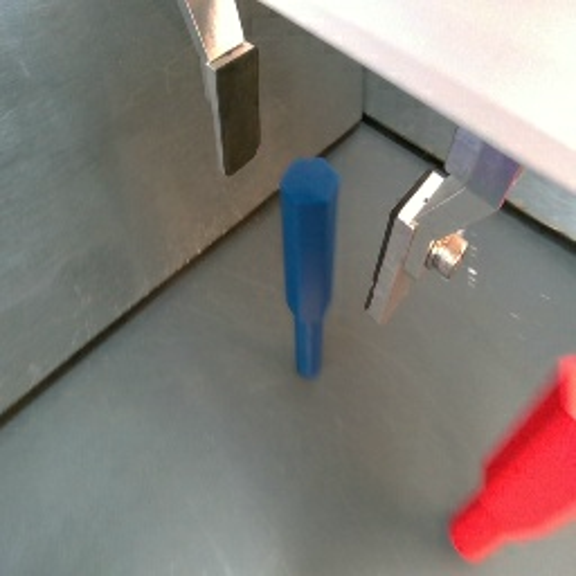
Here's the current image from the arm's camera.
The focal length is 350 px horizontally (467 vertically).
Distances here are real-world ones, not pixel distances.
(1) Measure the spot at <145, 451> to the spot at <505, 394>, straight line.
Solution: My estimate is 7.8 inches.
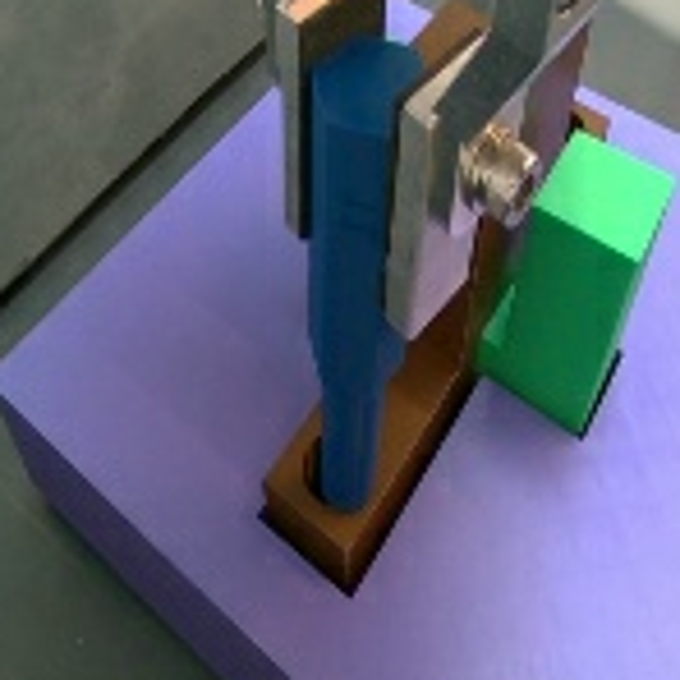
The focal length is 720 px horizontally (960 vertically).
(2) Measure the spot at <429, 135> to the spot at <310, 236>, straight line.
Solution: My estimate is 1.7 inches.
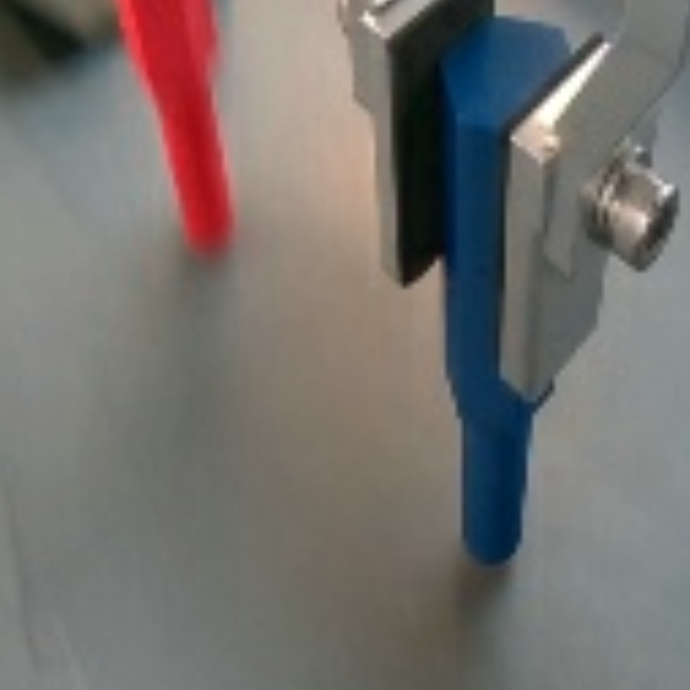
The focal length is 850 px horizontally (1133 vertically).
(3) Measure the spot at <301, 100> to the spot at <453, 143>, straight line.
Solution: My estimate is 6.6 inches.
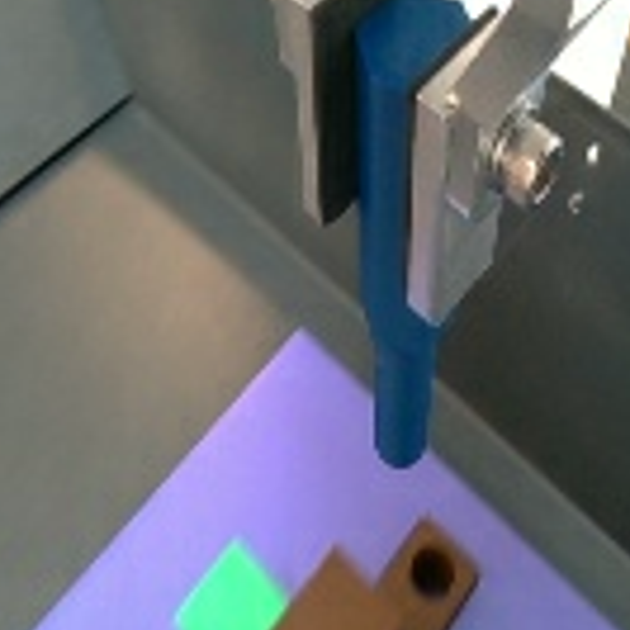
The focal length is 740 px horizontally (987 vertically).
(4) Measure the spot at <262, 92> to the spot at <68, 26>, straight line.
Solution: My estimate is 6.8 inches.
